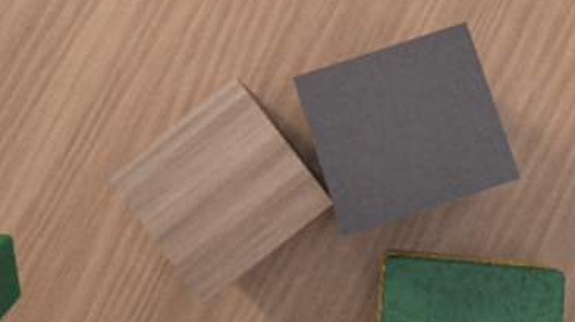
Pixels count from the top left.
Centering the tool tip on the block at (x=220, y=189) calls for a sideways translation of 4.1 cm left.
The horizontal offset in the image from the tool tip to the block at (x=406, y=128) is 1.3 cm right.
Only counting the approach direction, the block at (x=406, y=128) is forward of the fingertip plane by 9.2 cm.
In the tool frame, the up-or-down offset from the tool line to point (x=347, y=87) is 0.3 cm up.
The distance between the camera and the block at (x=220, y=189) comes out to 20.5 cm.
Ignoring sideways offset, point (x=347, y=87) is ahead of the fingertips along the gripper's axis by 9.6 cm.
